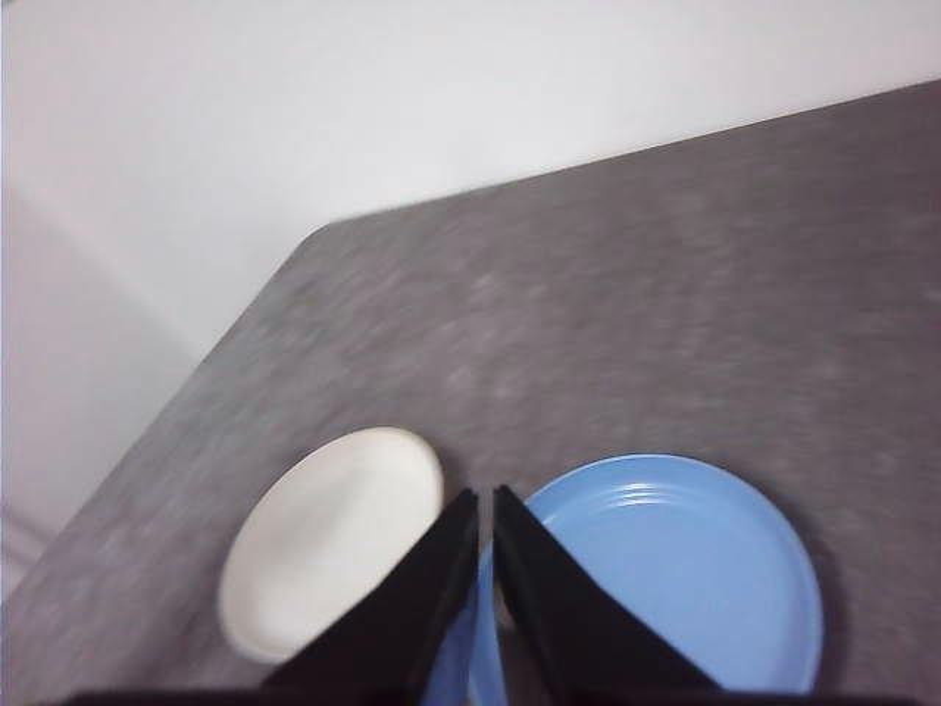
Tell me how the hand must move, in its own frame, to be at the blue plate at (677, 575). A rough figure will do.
0.11 meters to the right, 0.19 meters down and 0.21 meters forward
